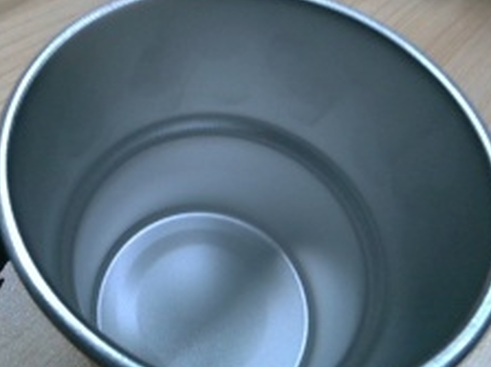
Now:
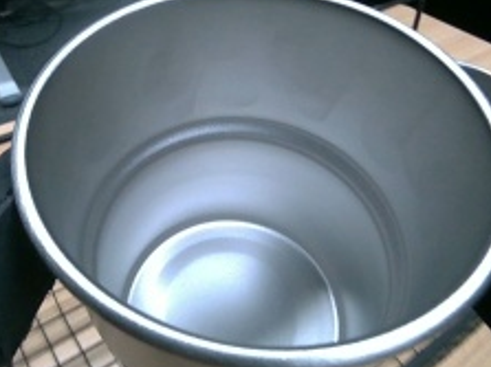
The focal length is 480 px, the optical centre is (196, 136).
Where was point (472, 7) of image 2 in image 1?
out of view
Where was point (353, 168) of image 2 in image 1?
moved
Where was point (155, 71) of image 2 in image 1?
moved
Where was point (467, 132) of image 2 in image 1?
on the gripper
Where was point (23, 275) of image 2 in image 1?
on the gripper
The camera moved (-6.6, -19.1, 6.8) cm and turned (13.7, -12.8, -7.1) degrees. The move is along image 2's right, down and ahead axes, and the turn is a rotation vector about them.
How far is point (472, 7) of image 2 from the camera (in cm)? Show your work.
Same point in image 1: out of view, so can't triangulate
Depth ≈ 105.1 cm
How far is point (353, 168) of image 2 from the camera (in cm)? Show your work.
Same point in image 1: it moved, so can't triangulate
Depth ≈ 10.2 cm
